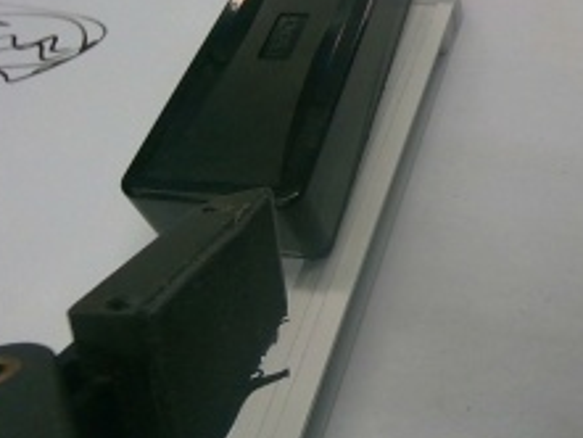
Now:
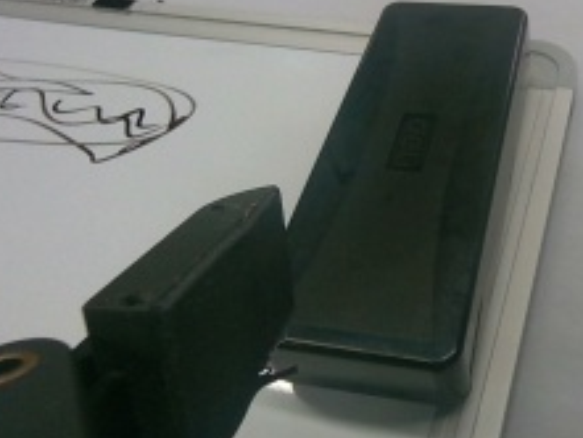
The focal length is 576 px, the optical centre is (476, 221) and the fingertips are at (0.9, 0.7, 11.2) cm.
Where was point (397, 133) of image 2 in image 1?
[270, 30]
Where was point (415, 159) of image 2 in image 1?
[284, 50]
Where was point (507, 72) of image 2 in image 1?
out of view
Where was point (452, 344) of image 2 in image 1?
[297, 188]
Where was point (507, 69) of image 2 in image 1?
out of view
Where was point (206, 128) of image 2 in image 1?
[116, 50]
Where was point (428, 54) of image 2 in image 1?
out of view
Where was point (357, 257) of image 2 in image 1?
[222, 127]
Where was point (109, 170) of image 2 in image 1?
[22, 88]
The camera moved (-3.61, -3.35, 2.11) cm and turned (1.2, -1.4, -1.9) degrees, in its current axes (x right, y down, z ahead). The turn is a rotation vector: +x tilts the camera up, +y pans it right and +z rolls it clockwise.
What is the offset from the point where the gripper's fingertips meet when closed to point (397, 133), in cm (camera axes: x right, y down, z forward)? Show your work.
Same point in image 1: (270, 30)
Lens distortion: small
Without the rotation = (270, 30) rotated by (-1.2, 1.4, 1.9) degrees = (293, 38)
Parallax in x = 293 - 397 = -104 px
Pixels from centre = 293 - 476 = -183 px
Depth = (focal length × move right - pixels from centre × move ahead) / parallax = (576 × (-3.61) - (-183) × 2.11) / (-104) = (-2079.36 - (-386.13)) / (-104) = -1693.23 / (-104) = 16.3 cm
Right of the camera = (x - centre x) × depth / focal length = (397 - 476) × 16.3 / 576 = -2.2 cm
Down from the camera = (y - centre y) × depth / focal length = (133 - 221) × 16.3 / 576 = -2.5 cm
From the fingertips = (right, down, depth) - fingertips = (-2.2, -2.5, 16.3) - (0.9, 0.7, 11.2) = (-3.1, -3.2, 5.1) cm
Would closing now pinch that exact spot? no
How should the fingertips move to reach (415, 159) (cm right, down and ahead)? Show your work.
Same point in image 1: (284, 50)
Lens distortion: small
Without the rotation = (284, 50) rotated by (-1.2, 1.4, 1.9) degrees = (306, 58)
Parallax in x = 306 - 415 = -109 px
Pixels from centre = 306 - 476 = -170 px
Depth = (focal length × move right - pixels from centre × move ahead) / parallax = (576 × (-3.61) - (-170) × 2.11) / (-109) = (-2079.36 - (-358.7)) / (-109) = -1720.66 / (-109) = 15.8 cm
Right of the camera = (x - centre x) × depth / focal length = (415 - 476) × 15.8 / 576 = -1.7 cm
Down from the camera = (y - centre y) × depth / focal length = (159 - 221) × 15.8 / 576 = -1.7 cm
From the fingertips = (right, down, depth) - fingertips = (-1.7, -1.7, 15.8) - (0.9, 0.7, 11.2) = (-2.6, -2.4, 4.6) cm
Would closing now pinch that exact spot? no
